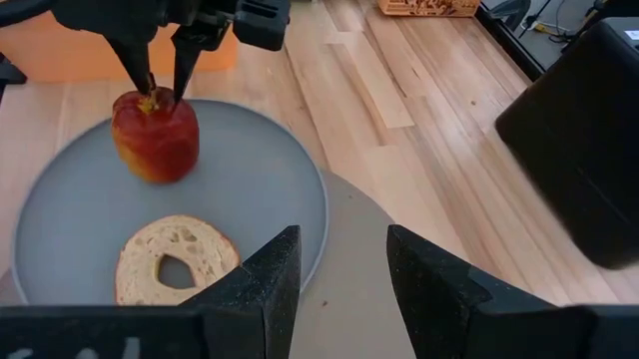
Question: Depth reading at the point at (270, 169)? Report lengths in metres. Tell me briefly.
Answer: Looks like 0.348 metres.

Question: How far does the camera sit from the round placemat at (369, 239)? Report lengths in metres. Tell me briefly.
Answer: Looks like 0.328 metres.

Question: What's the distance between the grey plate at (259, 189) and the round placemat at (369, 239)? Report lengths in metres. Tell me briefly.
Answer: roughly 0.123 metres

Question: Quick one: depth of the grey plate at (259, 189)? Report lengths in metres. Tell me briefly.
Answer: Its depth is about 0.333 metres.

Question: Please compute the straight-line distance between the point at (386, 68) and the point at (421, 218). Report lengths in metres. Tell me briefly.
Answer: Roughly 0.249 metres.

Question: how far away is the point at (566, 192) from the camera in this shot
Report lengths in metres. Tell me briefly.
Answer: 0.371 metres.

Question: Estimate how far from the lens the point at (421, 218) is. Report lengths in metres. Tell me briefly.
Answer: Close to 0.353 metres.

